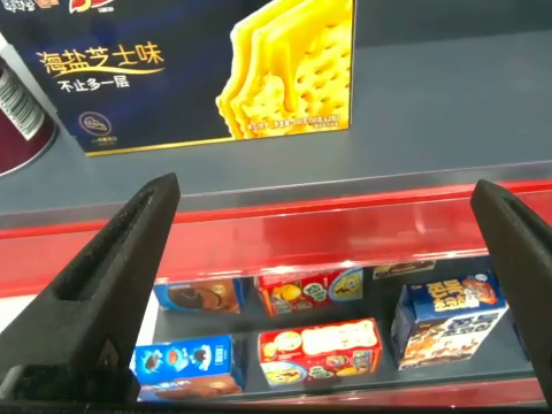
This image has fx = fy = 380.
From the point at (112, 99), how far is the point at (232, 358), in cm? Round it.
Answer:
36
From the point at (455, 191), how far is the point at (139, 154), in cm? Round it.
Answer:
18
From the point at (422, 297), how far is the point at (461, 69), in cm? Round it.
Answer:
26
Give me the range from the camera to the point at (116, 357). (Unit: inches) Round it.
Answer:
3
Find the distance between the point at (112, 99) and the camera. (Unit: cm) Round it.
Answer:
21
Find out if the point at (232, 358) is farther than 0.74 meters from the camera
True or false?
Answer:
False
